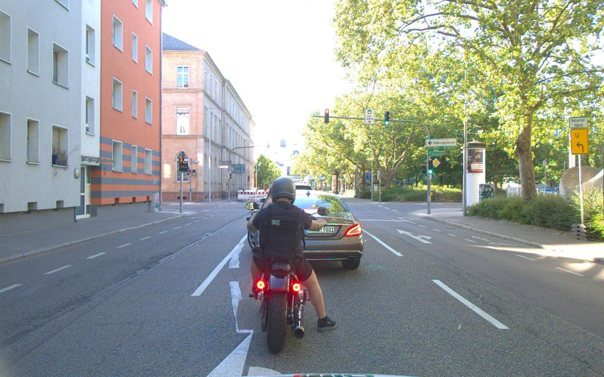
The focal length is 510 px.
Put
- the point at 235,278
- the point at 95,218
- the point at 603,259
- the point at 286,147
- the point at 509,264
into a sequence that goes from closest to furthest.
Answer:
1. the point at 235,278
2. the point at 509,264
3. the point at 603,259
4. the point at 95,218
5. the point at 286,147

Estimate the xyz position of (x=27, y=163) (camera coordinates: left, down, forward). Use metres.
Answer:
(8.67, -0.64, 15.75)

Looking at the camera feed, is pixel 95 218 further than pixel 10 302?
Yes

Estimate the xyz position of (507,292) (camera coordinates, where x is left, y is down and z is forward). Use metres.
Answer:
(-3.01, 1.54, 7.64)

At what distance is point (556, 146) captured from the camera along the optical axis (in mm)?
21578

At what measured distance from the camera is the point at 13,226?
50.4 feet

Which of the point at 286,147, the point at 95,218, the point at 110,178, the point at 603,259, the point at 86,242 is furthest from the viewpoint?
the point at 286,147

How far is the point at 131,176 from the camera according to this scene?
25.7 m

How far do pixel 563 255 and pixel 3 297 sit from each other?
11685 millimetres

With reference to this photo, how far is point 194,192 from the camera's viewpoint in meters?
48.1

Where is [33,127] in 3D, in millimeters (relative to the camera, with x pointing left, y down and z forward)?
(8919, -1795, 16569)

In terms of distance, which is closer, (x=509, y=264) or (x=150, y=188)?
(x=509, y=264)

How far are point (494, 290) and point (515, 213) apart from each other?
563 inches

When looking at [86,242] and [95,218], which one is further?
[95,218]

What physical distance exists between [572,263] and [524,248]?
2.60 meters

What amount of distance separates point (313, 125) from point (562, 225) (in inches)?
2329

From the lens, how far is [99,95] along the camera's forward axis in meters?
21.7

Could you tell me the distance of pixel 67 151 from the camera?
61.2 ft

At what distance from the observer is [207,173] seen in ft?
167

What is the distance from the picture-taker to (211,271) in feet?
30.7

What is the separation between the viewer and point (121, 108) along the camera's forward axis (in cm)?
2445

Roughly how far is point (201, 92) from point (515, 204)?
34.1 metres

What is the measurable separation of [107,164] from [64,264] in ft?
42.1
